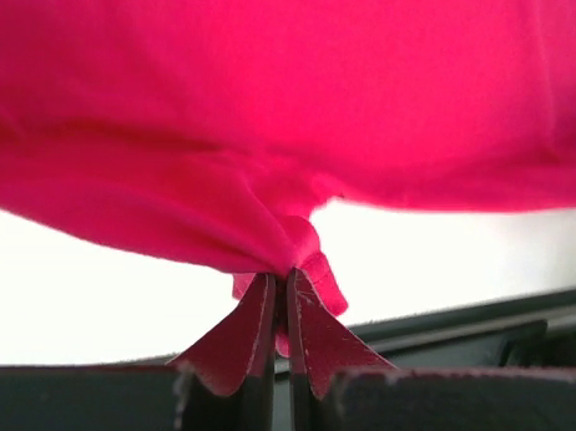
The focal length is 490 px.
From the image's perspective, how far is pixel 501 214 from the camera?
39.2cm

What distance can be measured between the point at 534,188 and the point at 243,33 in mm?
248

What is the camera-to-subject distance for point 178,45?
0.226 meters

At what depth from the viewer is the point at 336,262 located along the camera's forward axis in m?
0.327

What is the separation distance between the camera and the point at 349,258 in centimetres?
33.1

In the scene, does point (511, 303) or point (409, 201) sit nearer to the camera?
point (409, 201)

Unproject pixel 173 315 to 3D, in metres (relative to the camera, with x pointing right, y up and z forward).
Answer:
(-0.066, -0.058, 0.283)

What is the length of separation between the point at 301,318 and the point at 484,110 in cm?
28.1

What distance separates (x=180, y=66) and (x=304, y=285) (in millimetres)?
145

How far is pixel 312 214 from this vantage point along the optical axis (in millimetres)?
301

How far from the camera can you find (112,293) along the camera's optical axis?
259 mm

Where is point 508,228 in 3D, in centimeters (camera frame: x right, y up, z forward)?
(18.2, -1.1, 40.3)

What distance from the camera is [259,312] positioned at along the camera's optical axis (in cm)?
10.7

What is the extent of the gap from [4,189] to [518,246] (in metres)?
0.386

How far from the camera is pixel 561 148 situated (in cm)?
38.2

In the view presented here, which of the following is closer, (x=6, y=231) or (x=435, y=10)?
(x=6, y=231)

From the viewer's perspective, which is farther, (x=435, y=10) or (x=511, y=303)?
(x=511, y=303)

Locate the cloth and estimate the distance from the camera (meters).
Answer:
(259, 104), 0.256 meters
